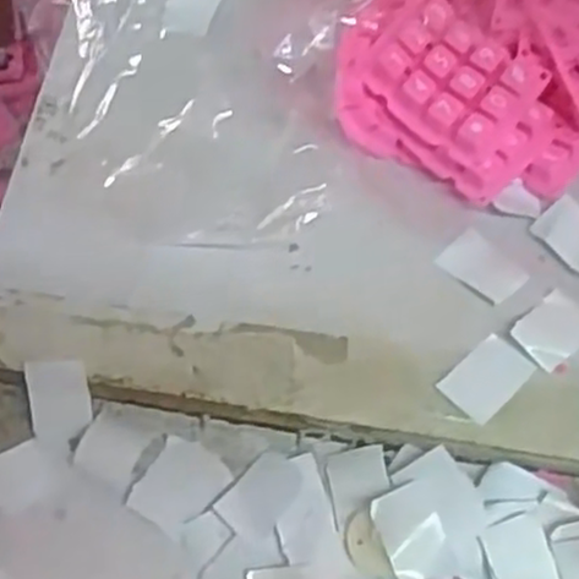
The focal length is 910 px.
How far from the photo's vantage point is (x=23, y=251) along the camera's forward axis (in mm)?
328

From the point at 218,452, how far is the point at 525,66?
0.582ft

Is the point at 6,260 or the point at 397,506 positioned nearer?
the point at 397,506

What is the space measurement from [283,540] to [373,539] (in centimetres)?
2.9

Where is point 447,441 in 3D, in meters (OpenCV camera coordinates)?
(0.053, 0.050, 0.303)

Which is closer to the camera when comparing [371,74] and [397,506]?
[397,506]

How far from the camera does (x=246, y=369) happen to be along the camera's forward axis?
31.3 centimetres

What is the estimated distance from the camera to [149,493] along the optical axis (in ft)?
1.007

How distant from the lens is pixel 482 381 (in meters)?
0.311

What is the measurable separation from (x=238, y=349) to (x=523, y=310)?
3.99 inches

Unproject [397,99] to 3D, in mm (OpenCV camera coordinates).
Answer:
(39, -68, 329)

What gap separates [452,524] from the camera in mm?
297

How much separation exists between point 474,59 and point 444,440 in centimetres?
13.9

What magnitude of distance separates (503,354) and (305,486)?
0.082m

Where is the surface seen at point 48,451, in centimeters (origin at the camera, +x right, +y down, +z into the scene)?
(-8.2, 5.5, 31.1)

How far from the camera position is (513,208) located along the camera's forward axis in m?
0.342

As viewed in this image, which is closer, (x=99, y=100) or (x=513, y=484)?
(x=513, y=484)

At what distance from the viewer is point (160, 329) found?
31.8 centimetres

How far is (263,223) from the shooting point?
32.0cm

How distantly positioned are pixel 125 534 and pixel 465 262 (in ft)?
0.497

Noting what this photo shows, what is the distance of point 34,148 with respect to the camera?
1.147 ft
